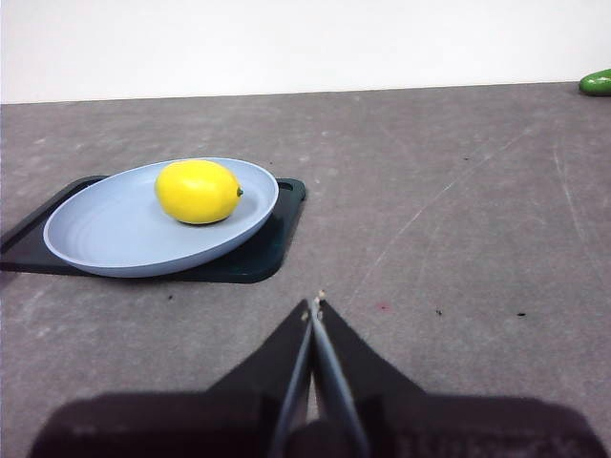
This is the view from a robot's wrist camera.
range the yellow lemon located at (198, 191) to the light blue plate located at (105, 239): 0.099 meters.
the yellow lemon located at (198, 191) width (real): 0.073 meters.
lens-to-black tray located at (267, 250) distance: 0.361 meters.
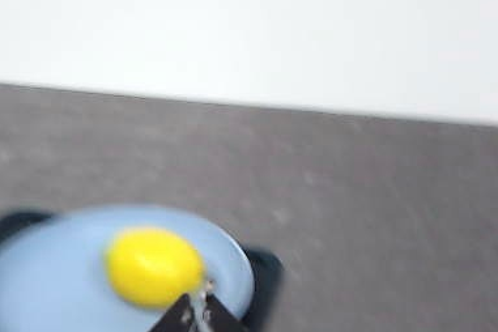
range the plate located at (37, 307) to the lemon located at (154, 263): 0.102 meters.
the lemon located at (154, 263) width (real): 0.072 meters.
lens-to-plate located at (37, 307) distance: 0.440 meters.
